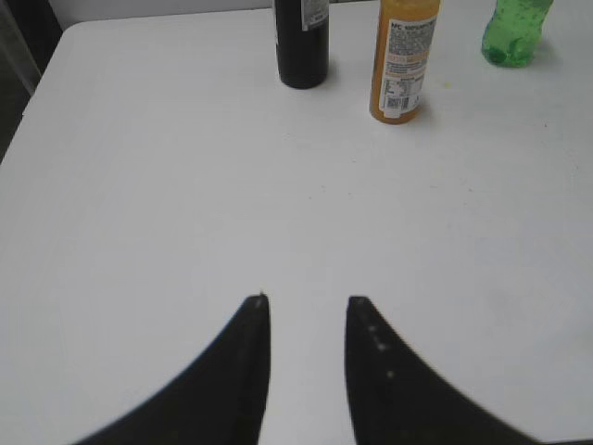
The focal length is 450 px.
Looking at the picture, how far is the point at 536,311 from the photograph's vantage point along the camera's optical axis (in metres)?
0.348

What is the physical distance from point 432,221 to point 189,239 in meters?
0.215

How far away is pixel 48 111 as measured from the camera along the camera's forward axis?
1.716 ft

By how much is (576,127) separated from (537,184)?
0.321 feet

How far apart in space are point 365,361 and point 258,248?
30.7 cm

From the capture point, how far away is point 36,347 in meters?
0.349

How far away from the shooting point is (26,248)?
0.405 m

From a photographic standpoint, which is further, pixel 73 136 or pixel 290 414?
pixel 73 136

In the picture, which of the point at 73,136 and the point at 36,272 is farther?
the point at 73,136

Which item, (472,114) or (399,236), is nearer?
(399,236)

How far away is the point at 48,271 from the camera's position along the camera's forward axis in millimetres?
390

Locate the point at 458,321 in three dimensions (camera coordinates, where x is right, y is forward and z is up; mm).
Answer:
(122, 346, -86)

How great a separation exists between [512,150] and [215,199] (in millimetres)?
295

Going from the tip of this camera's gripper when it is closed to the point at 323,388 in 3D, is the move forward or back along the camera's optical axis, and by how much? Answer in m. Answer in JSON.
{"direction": "forward", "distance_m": 0.200}

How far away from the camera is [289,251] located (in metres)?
0.391

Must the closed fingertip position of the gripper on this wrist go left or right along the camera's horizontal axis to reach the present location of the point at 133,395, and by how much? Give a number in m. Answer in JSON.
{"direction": "left", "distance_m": 0.117}

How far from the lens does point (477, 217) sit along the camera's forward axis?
0.404 m

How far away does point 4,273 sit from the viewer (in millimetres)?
391

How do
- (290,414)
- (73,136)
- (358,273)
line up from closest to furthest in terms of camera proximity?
(290,414)
(358,273)
(73,136)

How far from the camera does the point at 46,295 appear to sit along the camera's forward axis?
37.6cm

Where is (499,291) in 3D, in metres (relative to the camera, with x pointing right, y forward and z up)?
(0.159, 0.359, -0.066)

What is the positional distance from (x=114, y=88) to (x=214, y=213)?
0.238 m

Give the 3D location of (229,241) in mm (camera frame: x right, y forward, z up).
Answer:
(-59, 400, -30)

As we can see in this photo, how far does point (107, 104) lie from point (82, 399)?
0.331m

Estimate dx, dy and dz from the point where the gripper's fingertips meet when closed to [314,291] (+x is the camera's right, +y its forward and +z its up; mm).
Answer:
(12, 246, -36)

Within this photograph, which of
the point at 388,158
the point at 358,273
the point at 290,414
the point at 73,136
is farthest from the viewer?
the point at 73,136

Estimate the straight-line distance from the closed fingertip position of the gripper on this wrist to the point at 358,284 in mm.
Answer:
255
